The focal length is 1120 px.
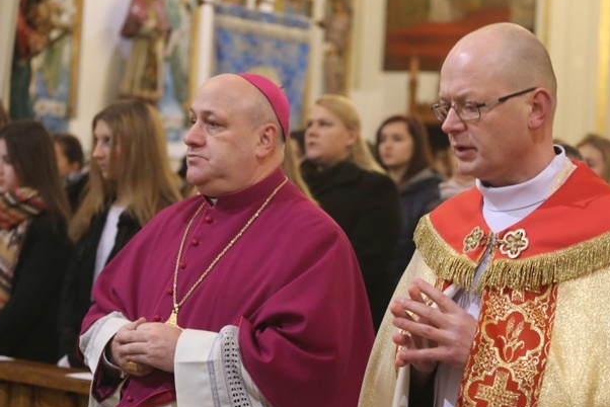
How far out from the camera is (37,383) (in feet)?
15.2

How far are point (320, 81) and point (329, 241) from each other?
13440 millimetres

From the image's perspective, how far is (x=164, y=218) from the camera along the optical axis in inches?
160

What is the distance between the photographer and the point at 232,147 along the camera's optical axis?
3680 mm

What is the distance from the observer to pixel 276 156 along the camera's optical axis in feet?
12.6

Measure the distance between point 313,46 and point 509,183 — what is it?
14.0 metres

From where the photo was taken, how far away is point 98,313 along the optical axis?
389 cm

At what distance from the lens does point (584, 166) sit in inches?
117

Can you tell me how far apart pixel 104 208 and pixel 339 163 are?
1.31 meters

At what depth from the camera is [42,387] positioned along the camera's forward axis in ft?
15.4

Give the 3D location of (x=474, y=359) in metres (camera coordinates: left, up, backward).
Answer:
(-0.43, -0.39, -2.81)

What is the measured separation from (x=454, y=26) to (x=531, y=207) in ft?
50.3

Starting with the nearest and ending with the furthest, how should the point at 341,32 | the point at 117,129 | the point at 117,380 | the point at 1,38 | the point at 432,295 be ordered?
1. the point at 432,295
2. the point at 117,380
3. the point at 117,129
4. the point at 1,38
5. the point at 341,32

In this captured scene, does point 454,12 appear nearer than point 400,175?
No

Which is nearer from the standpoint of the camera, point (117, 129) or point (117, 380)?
point (117, 380)

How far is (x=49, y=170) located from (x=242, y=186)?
2.15 metres

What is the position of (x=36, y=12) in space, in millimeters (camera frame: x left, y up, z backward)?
(2782, 1983, -11701)

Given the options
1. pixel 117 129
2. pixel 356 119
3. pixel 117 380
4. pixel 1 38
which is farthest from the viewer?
pixel 1 38

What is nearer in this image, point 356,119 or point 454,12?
point 356,119

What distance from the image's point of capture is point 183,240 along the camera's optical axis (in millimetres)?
3899

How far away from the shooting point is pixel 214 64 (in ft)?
45.2

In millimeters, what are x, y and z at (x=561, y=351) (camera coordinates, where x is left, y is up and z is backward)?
(-634, -366, -2745)

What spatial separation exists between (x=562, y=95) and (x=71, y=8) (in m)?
6.20
